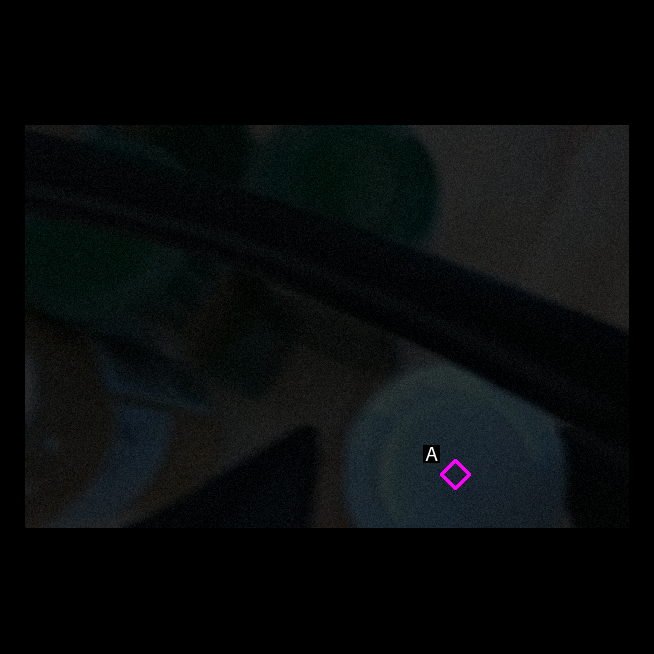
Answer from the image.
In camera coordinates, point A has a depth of 86 mm.
